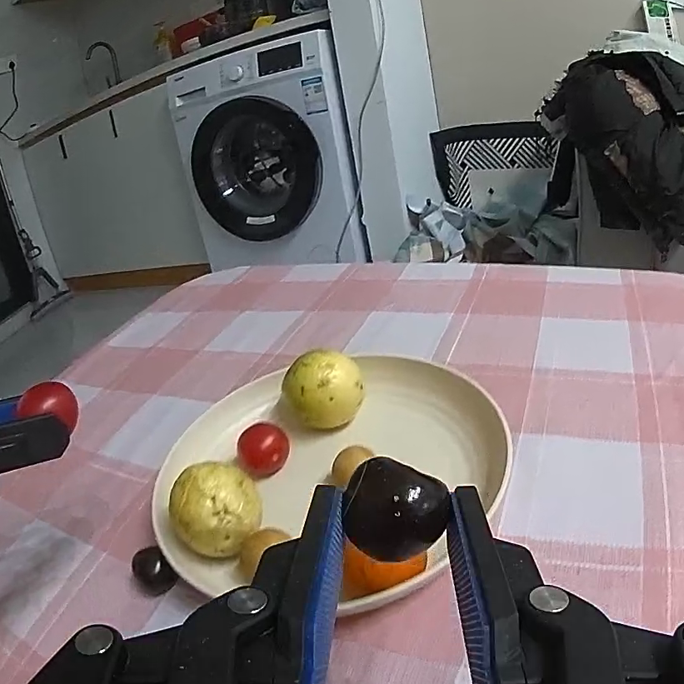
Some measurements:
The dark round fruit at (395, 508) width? 24 millimeters
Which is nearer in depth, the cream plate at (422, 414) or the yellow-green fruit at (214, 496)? the yellow-green fruit
